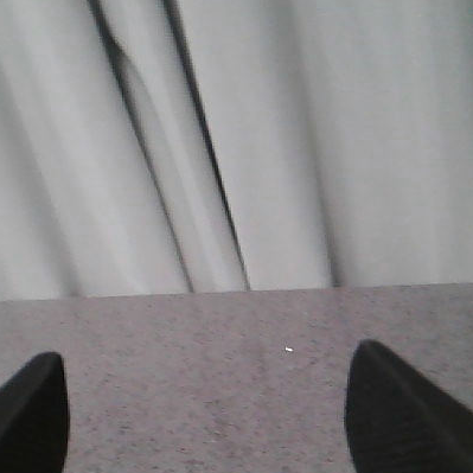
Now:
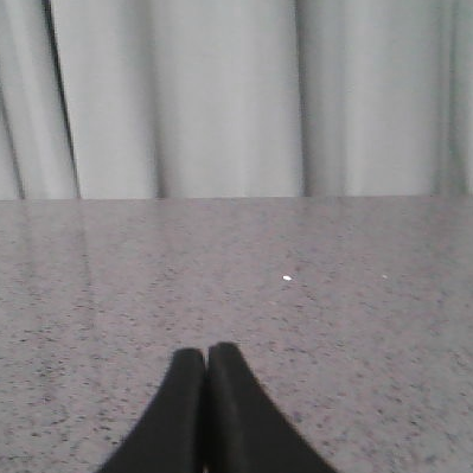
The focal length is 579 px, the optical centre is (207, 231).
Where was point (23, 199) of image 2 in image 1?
[192, 292]
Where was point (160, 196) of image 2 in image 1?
[336, 284]
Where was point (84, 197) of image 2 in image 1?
[254, 288]
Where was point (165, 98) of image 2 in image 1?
[333, 180]
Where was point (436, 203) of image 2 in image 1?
out of view
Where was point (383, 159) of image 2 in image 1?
out of view
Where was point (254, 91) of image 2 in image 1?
[442, 170]
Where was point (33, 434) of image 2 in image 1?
out of view
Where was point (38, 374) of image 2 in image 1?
out of view
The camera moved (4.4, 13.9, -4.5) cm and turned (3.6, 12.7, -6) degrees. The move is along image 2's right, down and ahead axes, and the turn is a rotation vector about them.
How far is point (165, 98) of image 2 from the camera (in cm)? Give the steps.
In image 1: (333, 180)
Lens distortion: small
Without the rotation = (333, 180) rotated by (-3.6, -12.7, 6) degrees = (205, 224)
Parallax in y = 224 − 98 = 126 px
Pixels from centre = 224 − 231 = -7 px
Depth = (focal length × move down − pixels from centre × move ahead) / parallax = (579 × 13.9 − (-7) × (-4.5)) / 126 = (8048.1 − 31.5) / 126 = 8016.6 / 126 = 63.6 cm
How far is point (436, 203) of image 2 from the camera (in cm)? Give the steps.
In image 1: out of view, so can't triangulate
Depth by eye ≈ 58.3 cm
